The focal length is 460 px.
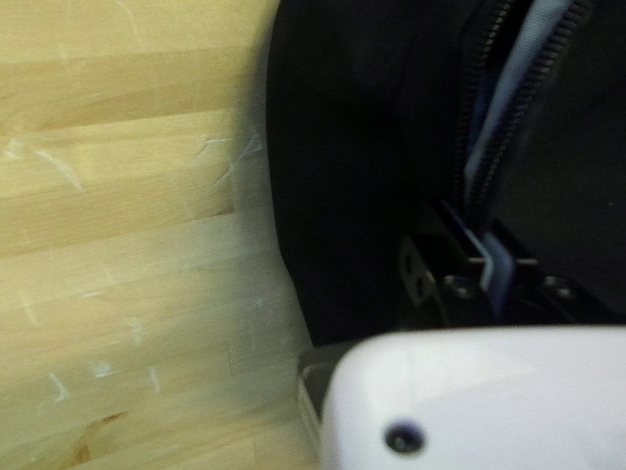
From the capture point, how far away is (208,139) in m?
0.225

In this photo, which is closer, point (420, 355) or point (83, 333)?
point (420, 355)

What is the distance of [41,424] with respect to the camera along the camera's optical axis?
0.242 m

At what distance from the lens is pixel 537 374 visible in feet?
0.250

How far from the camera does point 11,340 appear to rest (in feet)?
0.714

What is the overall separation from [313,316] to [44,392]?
15.0 centimetres

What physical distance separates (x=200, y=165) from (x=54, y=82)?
7.4cm

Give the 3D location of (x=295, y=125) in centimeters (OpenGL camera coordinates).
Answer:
(-0.8, 4.8, -20.0)

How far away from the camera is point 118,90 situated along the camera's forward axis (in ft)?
0.650

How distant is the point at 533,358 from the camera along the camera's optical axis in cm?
7.9

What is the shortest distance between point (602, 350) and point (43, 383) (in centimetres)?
25.2

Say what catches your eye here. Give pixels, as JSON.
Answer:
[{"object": "zipper", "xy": [544, 69]}]

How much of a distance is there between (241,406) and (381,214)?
0.177m

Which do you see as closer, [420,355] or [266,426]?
[420,355]

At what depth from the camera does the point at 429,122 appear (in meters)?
0.160

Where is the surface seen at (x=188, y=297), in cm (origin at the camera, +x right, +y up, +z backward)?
(-7.0, -3.5, -25.4)

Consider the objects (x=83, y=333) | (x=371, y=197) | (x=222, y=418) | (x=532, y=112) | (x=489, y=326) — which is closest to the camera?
(x=489, y=326)

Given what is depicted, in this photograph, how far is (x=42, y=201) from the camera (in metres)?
0.201
